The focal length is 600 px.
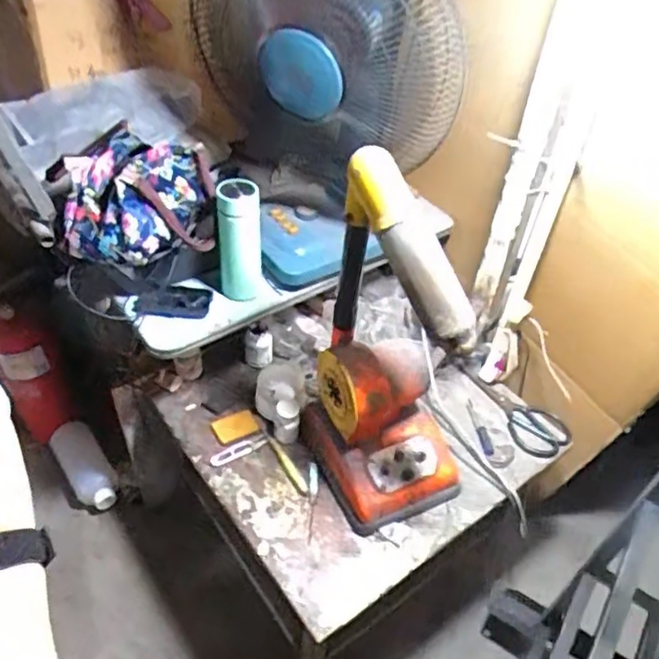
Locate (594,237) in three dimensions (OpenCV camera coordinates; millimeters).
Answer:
(452, -156, 1026)

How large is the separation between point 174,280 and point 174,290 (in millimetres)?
17

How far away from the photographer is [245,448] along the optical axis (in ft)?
3.33

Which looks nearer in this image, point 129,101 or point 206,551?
point 129,101

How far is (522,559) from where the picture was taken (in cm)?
134.3

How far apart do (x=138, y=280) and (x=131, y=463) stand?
51.3 cm

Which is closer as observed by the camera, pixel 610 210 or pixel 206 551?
pixel 610 210

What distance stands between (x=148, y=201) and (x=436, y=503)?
0.64 m

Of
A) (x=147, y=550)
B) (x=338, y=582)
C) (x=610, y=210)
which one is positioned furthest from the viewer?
(x=147, y=550)

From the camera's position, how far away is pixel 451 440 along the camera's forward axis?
3.380 ft

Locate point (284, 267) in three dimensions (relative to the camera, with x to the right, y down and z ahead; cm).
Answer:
(-7.7, -10.4, 102.2)

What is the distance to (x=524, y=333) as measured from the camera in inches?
44.03

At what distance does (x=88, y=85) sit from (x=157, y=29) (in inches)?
6.01

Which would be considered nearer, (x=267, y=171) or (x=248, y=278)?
(x=248, y=278)

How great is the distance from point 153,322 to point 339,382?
1.055ft

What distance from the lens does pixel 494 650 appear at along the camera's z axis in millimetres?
1163

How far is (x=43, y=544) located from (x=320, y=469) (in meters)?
0.66

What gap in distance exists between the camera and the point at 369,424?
0.89m

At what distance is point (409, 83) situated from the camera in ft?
2.77

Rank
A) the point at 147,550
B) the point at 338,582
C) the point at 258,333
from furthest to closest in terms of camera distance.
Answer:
the point at 147,550, the point at 258,333, the point at 338,582

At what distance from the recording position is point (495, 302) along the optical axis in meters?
1.04

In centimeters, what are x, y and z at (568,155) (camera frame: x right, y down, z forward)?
(35.2, -25.7, 89.0)

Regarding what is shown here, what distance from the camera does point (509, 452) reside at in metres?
1.02
